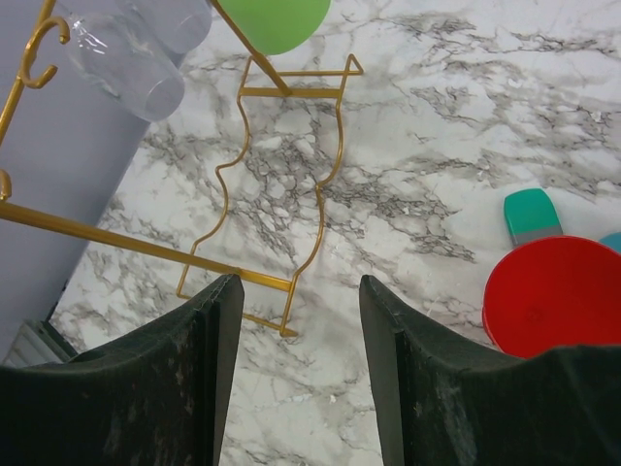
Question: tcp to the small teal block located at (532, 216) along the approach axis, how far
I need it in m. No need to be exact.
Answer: 0.16m

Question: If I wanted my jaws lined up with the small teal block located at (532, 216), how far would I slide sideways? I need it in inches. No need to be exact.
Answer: 8in right

